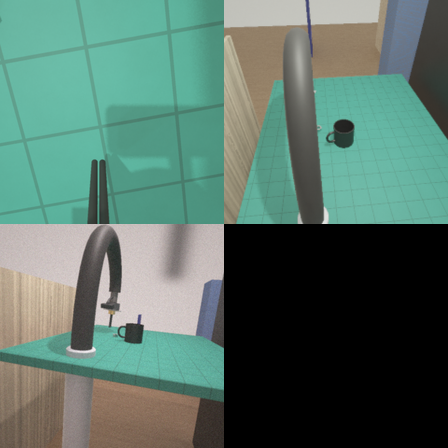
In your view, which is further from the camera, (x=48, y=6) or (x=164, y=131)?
(x=164, y=131)

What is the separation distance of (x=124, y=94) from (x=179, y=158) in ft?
0.213

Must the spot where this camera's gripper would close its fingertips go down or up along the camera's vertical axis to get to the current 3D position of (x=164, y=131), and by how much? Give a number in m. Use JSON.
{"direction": "up", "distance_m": 0.024}

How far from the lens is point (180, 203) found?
0.541 feet

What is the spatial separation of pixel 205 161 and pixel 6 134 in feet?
0.486

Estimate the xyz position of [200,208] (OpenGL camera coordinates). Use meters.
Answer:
(0.071, -0.077, -0.168)

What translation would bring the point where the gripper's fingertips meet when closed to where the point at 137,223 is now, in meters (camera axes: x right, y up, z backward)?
(0.028, -0.052, -0.047)

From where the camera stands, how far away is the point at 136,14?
0.131m

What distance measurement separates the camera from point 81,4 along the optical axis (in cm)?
12.6

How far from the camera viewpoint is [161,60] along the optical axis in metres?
0.139

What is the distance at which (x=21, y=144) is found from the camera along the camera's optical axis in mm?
141

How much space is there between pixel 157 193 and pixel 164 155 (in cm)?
3.2

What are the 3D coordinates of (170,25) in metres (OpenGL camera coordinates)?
(0.038, 0.056, -0.134)

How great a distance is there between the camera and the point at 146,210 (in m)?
0.163

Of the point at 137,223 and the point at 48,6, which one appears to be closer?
the point at 48,6

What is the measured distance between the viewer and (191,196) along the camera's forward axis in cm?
16.4

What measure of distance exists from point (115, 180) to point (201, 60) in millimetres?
105

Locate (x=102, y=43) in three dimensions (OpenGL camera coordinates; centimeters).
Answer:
(-0.6, 4.5, -13.2)

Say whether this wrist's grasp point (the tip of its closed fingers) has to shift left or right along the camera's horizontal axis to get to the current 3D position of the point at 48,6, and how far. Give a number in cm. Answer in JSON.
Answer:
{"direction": "left", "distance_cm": 3.2}

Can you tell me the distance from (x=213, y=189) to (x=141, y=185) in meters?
0.058

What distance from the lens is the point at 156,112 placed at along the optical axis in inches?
5.76

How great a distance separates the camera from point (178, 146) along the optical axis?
154mm

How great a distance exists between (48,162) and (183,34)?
12.9 cm
